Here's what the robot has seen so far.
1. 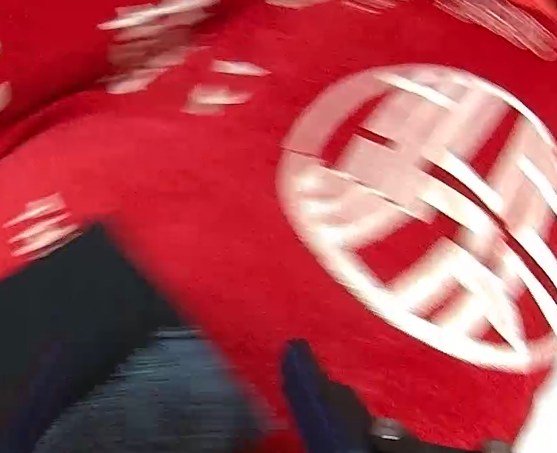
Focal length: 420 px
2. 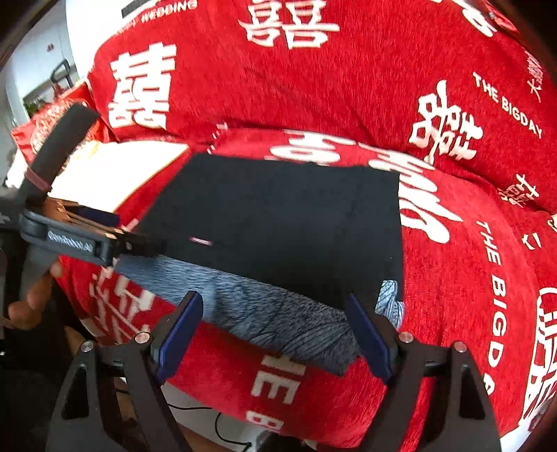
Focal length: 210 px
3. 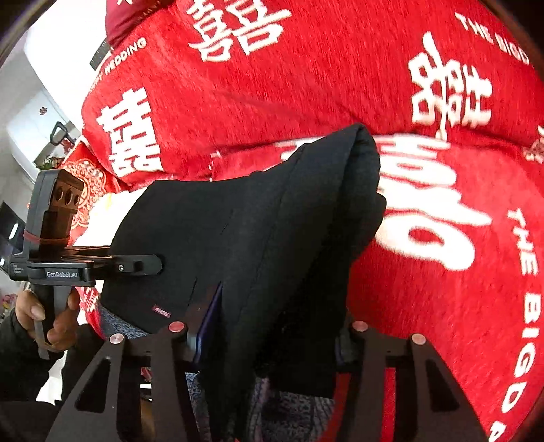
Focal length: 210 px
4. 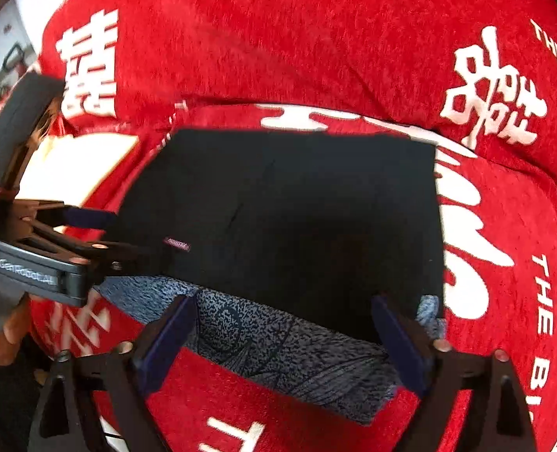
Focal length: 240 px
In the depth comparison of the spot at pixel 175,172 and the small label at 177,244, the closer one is the small label at 177,244.
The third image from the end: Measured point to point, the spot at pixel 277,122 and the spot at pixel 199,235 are 37.8 cm apart.
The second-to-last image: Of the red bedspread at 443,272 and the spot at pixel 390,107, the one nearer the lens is the red bedspread at 443,272.
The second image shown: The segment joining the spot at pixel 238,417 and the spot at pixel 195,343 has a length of 9.5 cm.
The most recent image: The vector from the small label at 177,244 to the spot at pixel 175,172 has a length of 8.4 cm.
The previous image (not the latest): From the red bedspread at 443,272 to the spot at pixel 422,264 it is 2.5 cm.
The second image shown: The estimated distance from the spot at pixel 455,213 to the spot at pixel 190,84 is 67.6 cm.
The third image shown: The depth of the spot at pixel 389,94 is 26.4 cm.
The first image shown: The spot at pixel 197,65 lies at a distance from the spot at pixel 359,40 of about 20.7 cm.
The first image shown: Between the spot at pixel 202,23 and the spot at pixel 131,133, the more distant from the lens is the spot at pixel 202,23.
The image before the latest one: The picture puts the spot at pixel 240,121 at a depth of 41.7 cm.
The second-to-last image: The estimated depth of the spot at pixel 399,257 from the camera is 17.4 cm.
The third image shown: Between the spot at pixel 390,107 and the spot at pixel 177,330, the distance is 40.4 cm.
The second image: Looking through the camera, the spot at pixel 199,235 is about 19.4 cm away.
